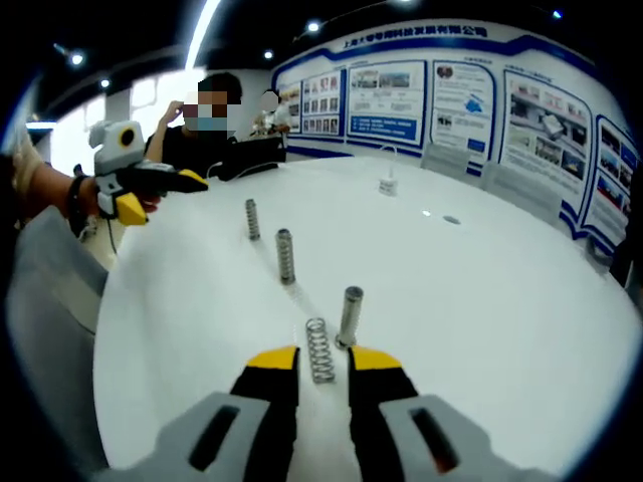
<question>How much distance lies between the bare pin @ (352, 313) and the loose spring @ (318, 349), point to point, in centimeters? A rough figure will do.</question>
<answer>5 cm.</answer>
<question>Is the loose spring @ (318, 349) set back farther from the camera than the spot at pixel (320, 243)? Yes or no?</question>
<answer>No.</answer>
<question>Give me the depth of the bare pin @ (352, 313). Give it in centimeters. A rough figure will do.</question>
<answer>13 cm.</answer>
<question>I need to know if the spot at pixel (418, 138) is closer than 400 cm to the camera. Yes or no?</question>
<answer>Yes.</answer>
